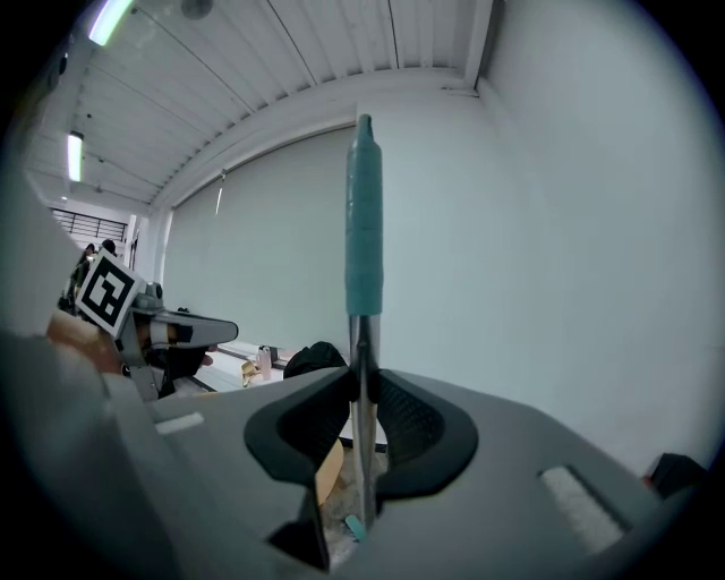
Query: Tell me the distance from the viewpoint to the point at (426, 281).
Result: 84.6 centimetres
Query: Roughly how much farther back than the broom @ (363, 250) is the point at (458, 358)?
Result: 70.7 centimetres
Query: Depth-wise, which is further back, the point at (338, 356) or the point at (503, 303)?
Result: the point at (338, 356)
Query: the depth at the point at (233, 213)?
Result: 141.9 centimetres
Query: Say whether the point at (278, 143) sits closer to the lens than the point at (488, 241) does.
Result: no
